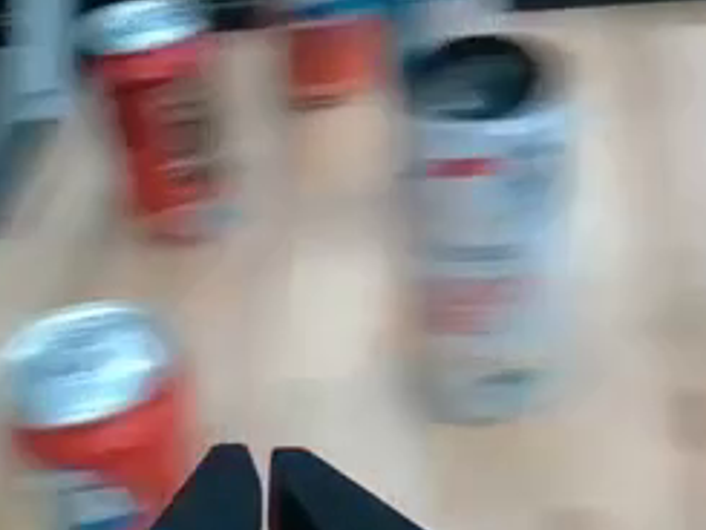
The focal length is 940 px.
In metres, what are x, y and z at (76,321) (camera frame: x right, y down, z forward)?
(-0.095, 0.019, 0.310)

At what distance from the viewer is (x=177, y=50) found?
465 mm

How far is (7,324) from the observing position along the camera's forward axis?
48.9 cm

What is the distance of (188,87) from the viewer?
474 millimetres

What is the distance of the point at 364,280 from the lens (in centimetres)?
49.4

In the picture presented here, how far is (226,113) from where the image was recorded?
2.081 feet

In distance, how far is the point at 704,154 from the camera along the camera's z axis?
551mm

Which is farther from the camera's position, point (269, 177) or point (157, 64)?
point (269, 177)

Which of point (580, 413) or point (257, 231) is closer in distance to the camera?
point (580, 413)

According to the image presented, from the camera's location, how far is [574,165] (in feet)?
1.817

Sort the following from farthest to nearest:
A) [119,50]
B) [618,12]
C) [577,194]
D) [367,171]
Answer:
[618,12]
[367,171]
[577,194]
[119,50]

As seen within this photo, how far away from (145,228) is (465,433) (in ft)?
0.719

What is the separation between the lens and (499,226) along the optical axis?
345 millimetres

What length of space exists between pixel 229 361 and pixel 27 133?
0.939 feet

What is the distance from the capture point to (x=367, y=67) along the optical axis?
24.57 inches

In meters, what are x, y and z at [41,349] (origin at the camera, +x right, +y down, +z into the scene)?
(-0.104, 0.028, 0.301)

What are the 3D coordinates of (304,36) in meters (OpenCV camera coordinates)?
(-0.033, -0.141, 0.595)

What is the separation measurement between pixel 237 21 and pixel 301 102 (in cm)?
14.6

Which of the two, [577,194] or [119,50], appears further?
[577,194]

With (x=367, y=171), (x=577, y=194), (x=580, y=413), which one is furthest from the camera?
(x=367, y=171)

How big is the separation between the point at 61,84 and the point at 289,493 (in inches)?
25.29

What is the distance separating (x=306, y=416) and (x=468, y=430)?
0.071 m

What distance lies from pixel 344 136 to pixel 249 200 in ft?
0.261
